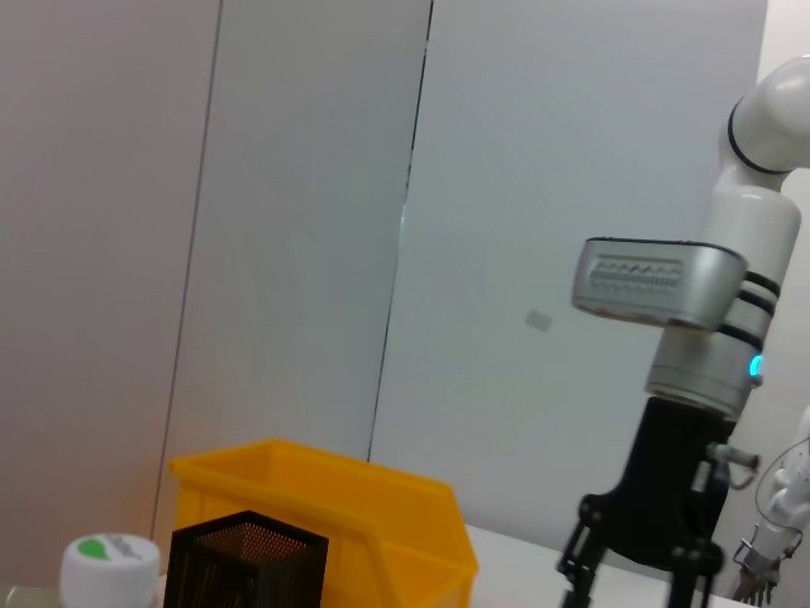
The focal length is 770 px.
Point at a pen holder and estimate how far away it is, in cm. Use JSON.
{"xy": [242, 563], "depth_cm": 45.2}
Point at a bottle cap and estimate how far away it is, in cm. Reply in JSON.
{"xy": [112, 563], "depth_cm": 25.8}
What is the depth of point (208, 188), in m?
0.647
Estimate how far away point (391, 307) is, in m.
1.004
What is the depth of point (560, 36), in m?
0.936
